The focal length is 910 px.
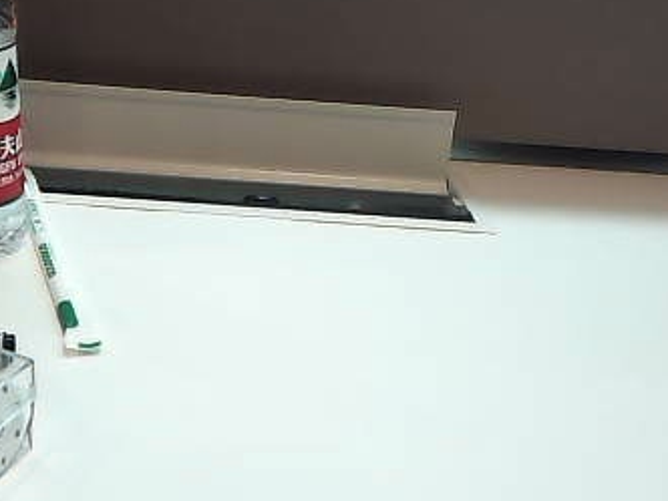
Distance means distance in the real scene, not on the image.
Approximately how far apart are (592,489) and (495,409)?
6.2 centimetres

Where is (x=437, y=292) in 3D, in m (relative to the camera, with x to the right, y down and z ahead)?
(0.061, 0.025, 0.554)

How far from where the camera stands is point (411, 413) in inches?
17.01

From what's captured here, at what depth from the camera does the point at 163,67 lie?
2.351 feet

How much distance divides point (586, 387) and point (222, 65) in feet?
1.279

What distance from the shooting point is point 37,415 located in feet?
1.276

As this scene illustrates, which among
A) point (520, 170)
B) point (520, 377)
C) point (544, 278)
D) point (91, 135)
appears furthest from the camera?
point (520, 170)

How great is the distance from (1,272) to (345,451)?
0.234m

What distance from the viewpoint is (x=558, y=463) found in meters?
0.412

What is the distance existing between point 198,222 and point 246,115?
12.5 cm

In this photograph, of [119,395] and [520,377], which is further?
[520,377]

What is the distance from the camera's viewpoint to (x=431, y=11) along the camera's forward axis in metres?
0.716

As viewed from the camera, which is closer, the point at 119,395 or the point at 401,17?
the point at 119,395

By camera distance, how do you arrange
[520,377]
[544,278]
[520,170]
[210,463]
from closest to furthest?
[210,463] < [520,377] < [544,278] < [520,170]

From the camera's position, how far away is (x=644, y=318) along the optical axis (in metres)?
0.555

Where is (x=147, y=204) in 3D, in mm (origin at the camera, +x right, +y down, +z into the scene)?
(-129, -32, 627)

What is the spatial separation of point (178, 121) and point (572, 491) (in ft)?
1.377

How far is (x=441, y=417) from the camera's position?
432mm

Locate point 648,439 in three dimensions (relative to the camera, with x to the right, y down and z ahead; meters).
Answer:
(0.143, 0.087, 0.440)

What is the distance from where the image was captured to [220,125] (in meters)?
0.697

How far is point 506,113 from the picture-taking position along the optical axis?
29.92 inches

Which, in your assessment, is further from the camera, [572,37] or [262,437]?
[572,37]

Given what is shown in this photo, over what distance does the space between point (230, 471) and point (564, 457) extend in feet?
0.490
